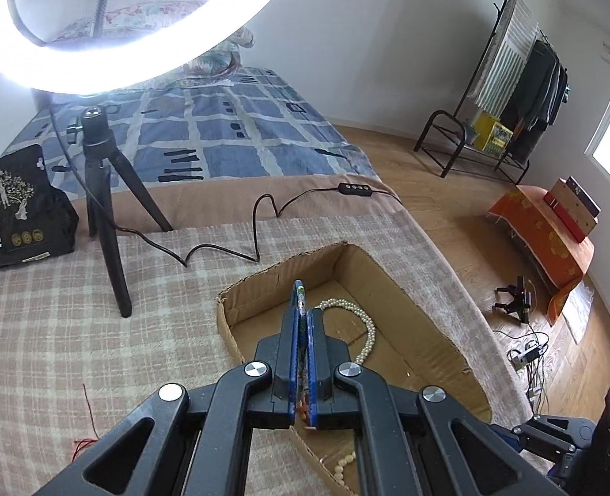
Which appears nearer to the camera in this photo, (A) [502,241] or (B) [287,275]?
(B) [287,275]

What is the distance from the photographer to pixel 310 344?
0.307ft

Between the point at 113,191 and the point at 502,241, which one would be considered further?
the point at 502,241

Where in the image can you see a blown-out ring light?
(92, 56)

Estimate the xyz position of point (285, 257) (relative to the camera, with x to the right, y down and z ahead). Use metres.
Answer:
(-0.025, 0.011, 0.345)

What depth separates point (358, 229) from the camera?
421 millimetres

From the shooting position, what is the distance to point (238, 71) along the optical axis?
3.398 feet

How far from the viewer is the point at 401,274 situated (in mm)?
378

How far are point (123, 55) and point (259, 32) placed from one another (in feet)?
4.367

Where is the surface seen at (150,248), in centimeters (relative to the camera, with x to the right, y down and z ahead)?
(-18.9, 0.0, 29.6)

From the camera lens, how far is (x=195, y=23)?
0.400 feet

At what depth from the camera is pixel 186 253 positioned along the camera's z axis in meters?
0.307

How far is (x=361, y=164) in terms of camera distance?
0.617 metres

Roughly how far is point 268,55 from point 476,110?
5.145 feet

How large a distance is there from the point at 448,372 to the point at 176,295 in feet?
1.007

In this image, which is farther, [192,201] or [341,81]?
[341,81]

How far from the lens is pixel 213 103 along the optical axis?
0.686m

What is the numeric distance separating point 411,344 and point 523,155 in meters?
2.408
